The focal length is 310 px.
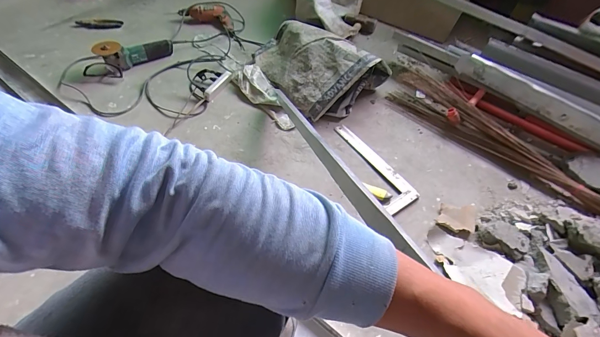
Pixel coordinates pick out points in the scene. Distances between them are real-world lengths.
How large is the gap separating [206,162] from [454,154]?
94.1cm

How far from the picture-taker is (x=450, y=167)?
935 mm

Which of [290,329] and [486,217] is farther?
[486,217]

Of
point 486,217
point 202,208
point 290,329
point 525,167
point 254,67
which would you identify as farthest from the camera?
point 254,67

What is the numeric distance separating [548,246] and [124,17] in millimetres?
1840

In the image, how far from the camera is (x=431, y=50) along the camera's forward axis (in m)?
1.197

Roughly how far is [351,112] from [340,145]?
0.153m

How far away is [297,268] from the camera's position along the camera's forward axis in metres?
0.196

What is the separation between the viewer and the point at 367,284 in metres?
0.200

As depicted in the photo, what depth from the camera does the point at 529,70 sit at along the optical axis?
3.374ft

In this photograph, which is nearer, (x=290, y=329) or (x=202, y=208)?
(x=202, y=208)

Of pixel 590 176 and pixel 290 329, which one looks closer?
pixel 290 329

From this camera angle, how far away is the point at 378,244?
0.217 m

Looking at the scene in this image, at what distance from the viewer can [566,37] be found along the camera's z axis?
1.194 meters

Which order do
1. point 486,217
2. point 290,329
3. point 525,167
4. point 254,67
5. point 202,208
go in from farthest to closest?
point 254,67, point 525,167, point 486,217, point 290,329, point 202,208

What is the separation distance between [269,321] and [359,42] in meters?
1.405

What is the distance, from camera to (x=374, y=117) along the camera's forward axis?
1.067 metres

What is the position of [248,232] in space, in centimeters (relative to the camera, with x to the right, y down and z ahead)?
(-3.2, 4.0, 19.5)

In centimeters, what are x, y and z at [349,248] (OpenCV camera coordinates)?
(3.3, 5.4, 20.7)

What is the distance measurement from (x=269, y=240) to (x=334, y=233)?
0.143 feet

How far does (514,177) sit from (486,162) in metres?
0.083

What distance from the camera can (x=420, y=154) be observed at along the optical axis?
3.177 ft

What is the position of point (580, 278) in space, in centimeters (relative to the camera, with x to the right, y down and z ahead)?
(64.5, 25.2, 70.7)
